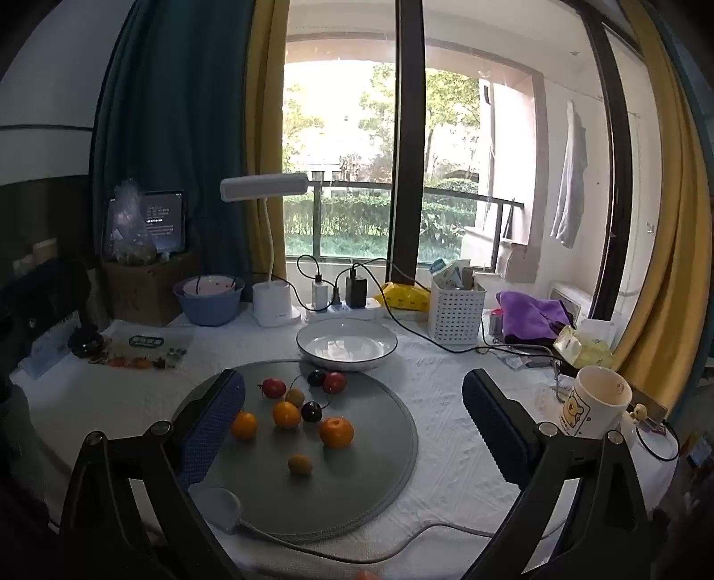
What's the z-distance of the surface at 381,299 from the camera?
=> approx. 64.6 centimetres
how far away is the surface at 455,112 from the camera in this shot
=> approx. 177.1 centimetres
does the surface at 469,457 sit further than 60 centimetres away from the lens
=> nope
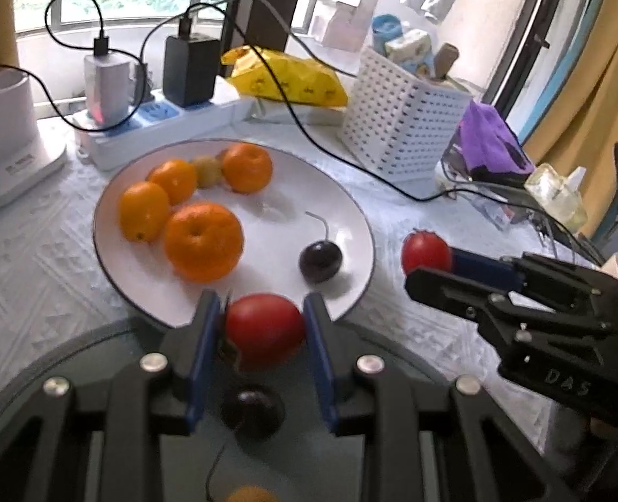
What's the z-distance of the surface at 334,279 from the camera?
=> approx. 20.5 centimetres
how far away is the surface at 442,358 from the camera in this shot
=> approx. 21.1 centimetres
does the surface at 237,501 sit further than 4.7 centimetres away from the lens
=> yep
